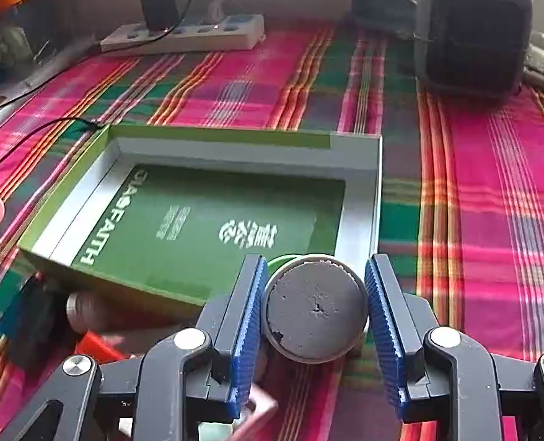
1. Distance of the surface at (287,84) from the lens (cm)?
~39.9cm
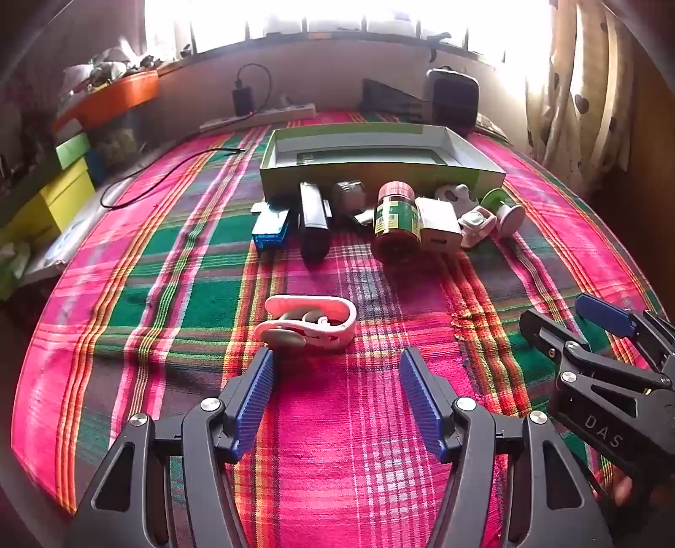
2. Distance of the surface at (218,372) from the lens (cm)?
~12.0cm
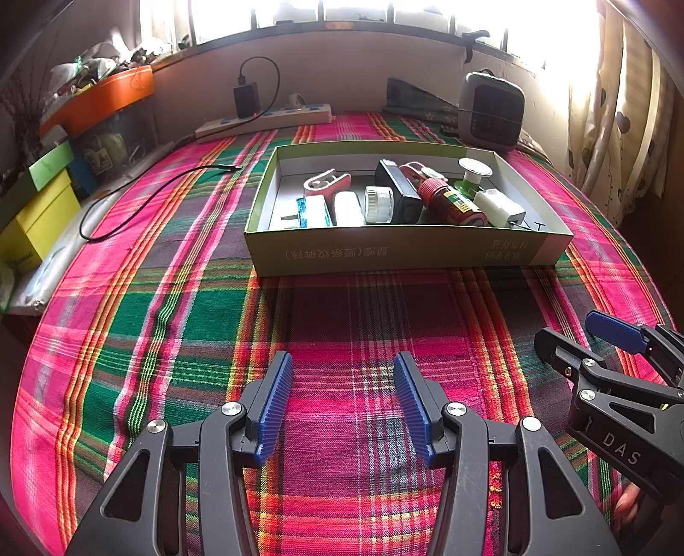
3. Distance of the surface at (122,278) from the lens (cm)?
~16.9cm
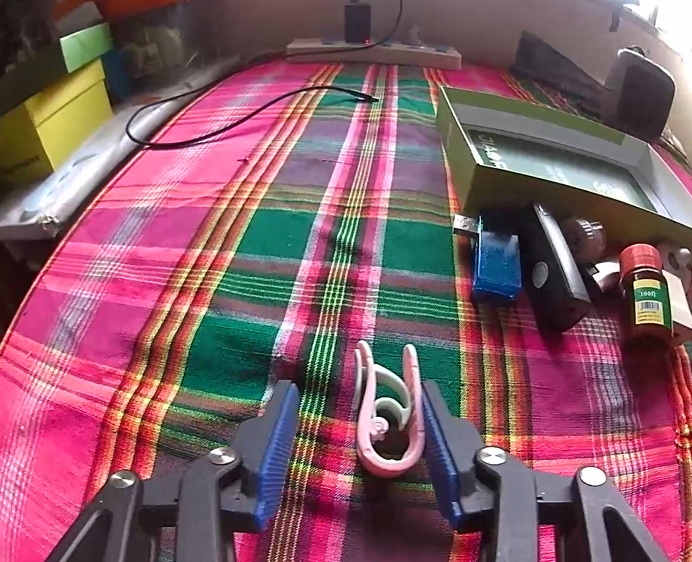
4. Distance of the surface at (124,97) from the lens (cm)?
~40.2cm
